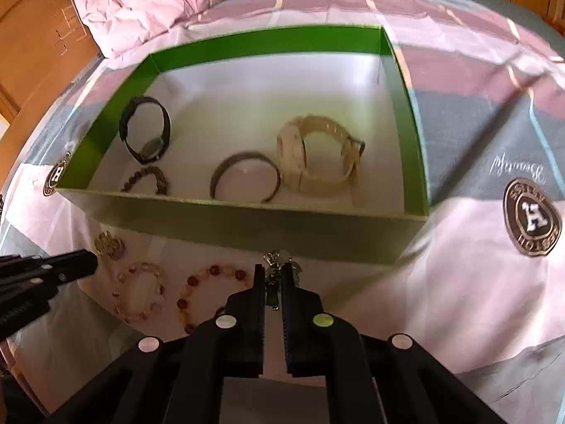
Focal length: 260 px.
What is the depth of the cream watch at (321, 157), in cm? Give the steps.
True size ≈ 5.8 cm
Edges: (278, 154), (359, 161)
Size in the image = sqrt((359 - 278)^2 + (161 - 154)^2) = 81 px
Depth = focal length * true size / size in the image = 260 * 5.8 / 81 = 18.6 cm
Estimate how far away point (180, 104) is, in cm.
29.1
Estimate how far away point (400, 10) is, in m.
0.351
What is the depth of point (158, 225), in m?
0.173
